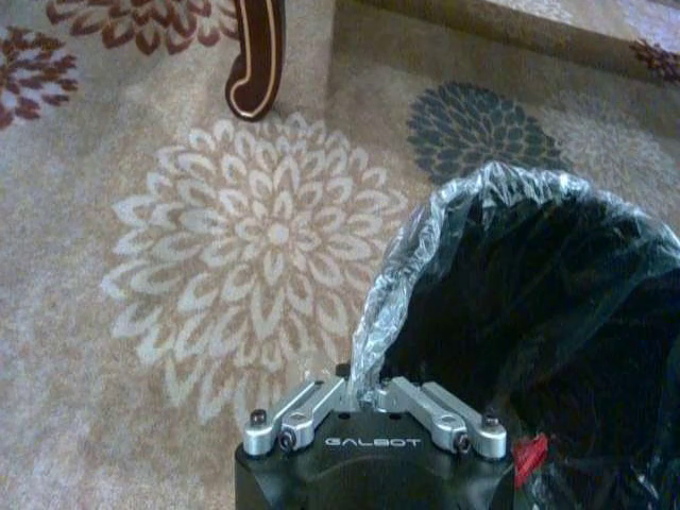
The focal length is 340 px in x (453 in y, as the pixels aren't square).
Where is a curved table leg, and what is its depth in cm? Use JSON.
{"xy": [253, 82], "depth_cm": 56.1}
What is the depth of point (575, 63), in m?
0.96
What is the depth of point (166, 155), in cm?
53.3
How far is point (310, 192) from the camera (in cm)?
55.4
